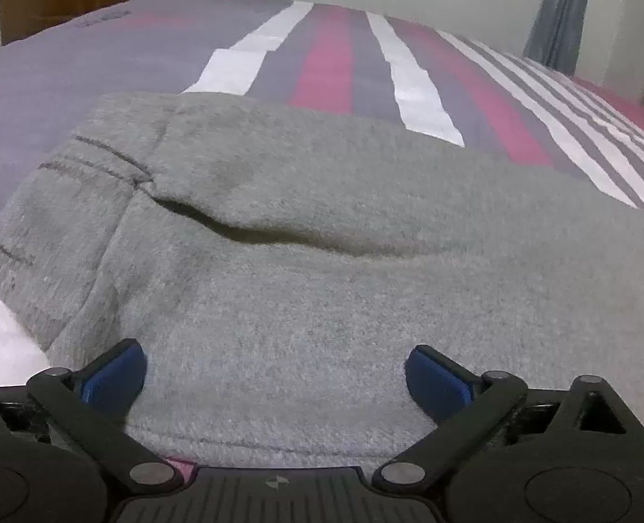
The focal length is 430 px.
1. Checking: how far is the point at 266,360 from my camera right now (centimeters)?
Roughly 14.3cm.
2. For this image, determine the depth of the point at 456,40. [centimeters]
95.1cm, roughly.
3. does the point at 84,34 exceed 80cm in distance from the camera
no
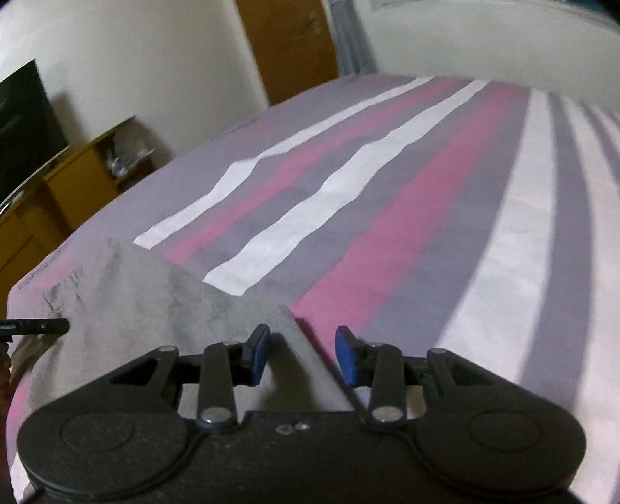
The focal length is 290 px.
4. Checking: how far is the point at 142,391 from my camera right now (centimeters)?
Roughly 5.7cm.
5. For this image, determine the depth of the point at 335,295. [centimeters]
22.6cm, roughly.
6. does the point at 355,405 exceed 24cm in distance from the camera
no
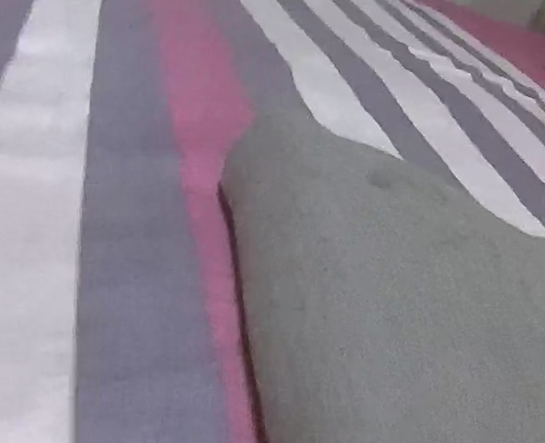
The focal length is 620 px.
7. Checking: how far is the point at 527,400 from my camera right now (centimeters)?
Roughly 18.1cm.
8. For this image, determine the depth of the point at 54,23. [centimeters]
41.7cm, roughly.
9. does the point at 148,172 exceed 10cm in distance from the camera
yes
